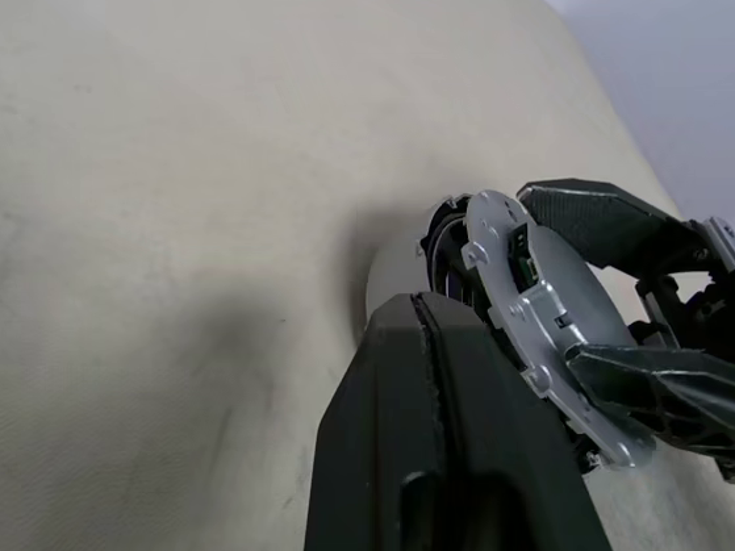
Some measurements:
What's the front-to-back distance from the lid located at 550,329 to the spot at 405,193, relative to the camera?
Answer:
9.6 cm
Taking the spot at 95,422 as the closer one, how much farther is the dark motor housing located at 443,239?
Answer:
3.8 cm
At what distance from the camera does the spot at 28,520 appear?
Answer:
9.2 cm
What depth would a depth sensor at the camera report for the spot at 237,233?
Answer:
15.4 cm
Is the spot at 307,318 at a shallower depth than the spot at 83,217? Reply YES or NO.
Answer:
NO
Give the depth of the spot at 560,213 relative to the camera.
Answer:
17.6 cm
